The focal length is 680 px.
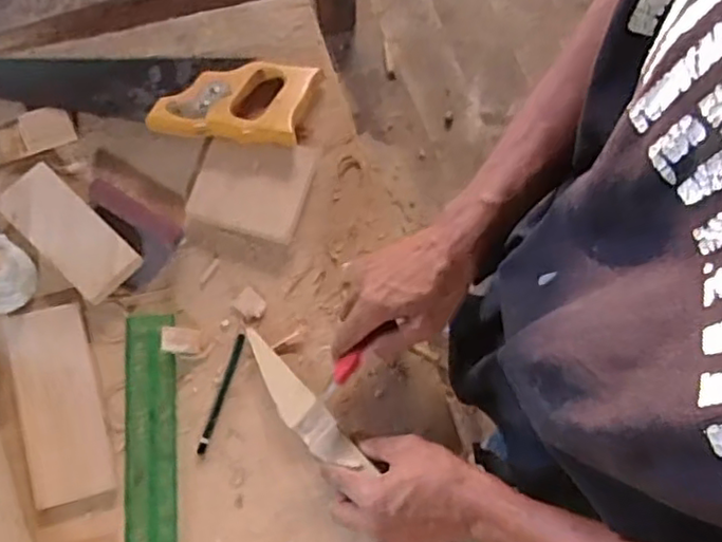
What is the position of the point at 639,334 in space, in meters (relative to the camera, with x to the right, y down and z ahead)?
(0.131, 0.030, 0.313)

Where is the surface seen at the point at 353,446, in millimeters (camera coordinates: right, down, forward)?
(-6, 148, 557)

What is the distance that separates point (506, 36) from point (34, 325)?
4.345 feet

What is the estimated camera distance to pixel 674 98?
28.4cm

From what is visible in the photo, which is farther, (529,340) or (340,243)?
(340,243)

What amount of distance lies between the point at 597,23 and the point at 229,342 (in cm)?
38.8

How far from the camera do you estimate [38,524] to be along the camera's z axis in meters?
0.570

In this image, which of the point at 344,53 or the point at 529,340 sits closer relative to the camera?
the point at 529,340

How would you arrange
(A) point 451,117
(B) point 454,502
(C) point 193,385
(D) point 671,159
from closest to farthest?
(D) point 671,159 → (B) point 454,502 → (C) point 193,385 → (A) point 451,117

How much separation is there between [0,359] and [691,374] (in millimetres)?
571

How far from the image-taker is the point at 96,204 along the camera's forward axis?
2.119ft

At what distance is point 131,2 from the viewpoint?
142.3cm

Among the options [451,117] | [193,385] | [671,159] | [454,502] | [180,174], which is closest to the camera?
[671,159]

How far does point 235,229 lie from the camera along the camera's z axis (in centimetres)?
65.0

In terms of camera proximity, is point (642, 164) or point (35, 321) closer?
point (642, 164)

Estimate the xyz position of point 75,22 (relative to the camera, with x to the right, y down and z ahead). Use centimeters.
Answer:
(-54.5, -46.8, 138.9)

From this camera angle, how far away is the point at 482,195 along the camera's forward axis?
500 millimetres

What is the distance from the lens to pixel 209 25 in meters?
0.709

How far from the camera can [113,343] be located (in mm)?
622

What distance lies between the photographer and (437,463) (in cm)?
50.8

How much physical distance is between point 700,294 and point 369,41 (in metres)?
1.420

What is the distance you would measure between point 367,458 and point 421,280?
0.156m

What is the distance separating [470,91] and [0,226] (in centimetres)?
115.4
